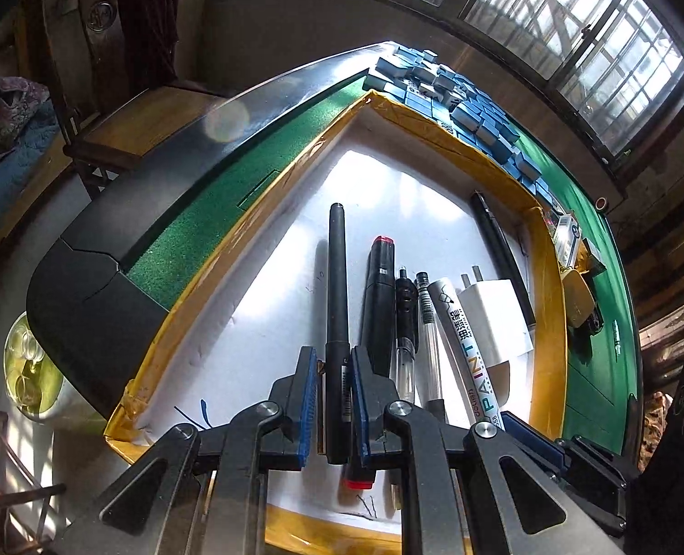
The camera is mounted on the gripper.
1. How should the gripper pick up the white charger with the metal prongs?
Grip it by the sides of its plastic body and keep off the prongs.
2. Let me know the depth of the white paint marker at (x=464, y=343).
Somewhere near 5.4 inches.
3. Is the spot at pixel (x=366, y=343) or is the spot at pixel (x=548, y=309) the farther one from the camera?
The more distant is the spot at pixel (x=548, y=309).
4. Quick one: depth of the spot at pixel (x=282, y=188)?
I'd say 5.8 inches.
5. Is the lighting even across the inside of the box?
No, bright glare patches and shadows
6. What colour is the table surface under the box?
The table surface is green.
